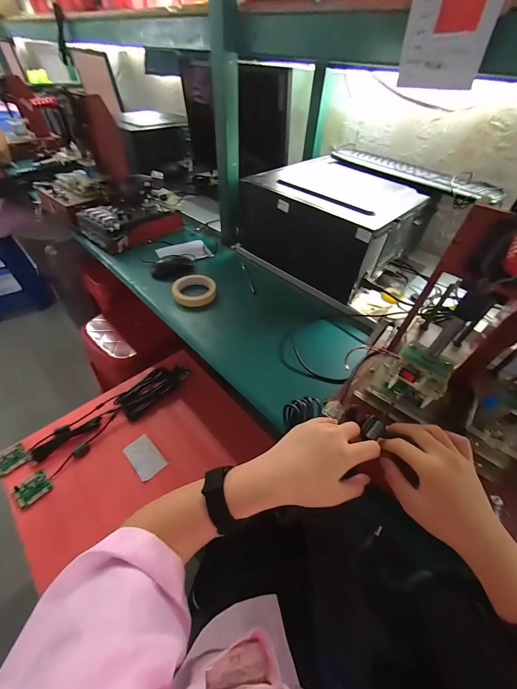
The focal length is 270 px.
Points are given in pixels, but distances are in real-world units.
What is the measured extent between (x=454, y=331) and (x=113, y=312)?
1080 mm

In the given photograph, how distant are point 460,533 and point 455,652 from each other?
45.5cm

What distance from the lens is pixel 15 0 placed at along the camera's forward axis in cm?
110.6

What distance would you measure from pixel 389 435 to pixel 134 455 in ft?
1.792

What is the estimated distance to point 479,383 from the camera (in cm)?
37.3

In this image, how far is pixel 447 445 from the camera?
0.300 meters

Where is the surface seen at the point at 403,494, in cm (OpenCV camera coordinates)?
(15.5, 16.1, 29.0)

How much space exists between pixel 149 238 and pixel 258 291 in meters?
0.398

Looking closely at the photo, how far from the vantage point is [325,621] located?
1.920 ft

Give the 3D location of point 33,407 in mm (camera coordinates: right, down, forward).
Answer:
(-1022, 287, 1232)

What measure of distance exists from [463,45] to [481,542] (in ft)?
1.774

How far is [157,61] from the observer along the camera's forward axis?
3.752ft

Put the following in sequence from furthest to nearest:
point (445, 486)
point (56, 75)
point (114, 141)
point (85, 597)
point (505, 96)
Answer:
1. point (56, 75)
2. point (114, 141)
3. point (505, 96)
4. point (445, 486)
5. point (85, 597)

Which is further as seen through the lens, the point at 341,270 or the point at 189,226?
the point at 189,226

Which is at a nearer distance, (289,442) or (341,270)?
(289,442)

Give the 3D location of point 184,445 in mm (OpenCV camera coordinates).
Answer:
(-178, 245, 654)

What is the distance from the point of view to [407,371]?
1.128 feet

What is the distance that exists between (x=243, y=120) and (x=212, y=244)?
0.461 m

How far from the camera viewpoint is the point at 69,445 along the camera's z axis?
62.0 centimetres

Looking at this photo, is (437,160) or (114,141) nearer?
(437,160)

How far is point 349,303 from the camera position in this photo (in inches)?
24.64

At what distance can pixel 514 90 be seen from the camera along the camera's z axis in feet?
1.880

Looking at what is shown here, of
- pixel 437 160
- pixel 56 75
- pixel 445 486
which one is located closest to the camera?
pixel 445 486
